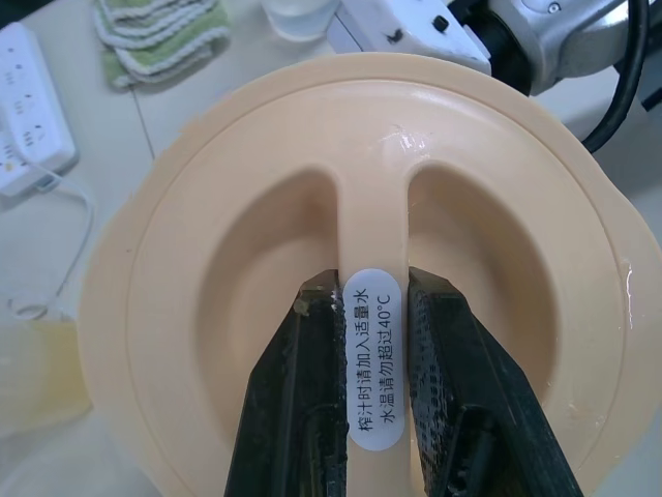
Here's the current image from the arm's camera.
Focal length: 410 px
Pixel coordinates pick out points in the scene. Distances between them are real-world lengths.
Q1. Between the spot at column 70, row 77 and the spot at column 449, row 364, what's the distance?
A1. About 50.2 centimeters.

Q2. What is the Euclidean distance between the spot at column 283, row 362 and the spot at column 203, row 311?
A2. About 4.0 centimeters.

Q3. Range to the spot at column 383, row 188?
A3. About 9.8 centimeters.

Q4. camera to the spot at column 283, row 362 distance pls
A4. About 6.8 centimeters.

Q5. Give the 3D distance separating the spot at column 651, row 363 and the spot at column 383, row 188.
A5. About 7.5 centimeters.

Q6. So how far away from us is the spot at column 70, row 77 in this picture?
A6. About 42.5 centimeters.

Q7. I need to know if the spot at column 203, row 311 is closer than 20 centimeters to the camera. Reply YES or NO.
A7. YES.

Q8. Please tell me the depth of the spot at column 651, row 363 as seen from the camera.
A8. About 9.3 centimeters.

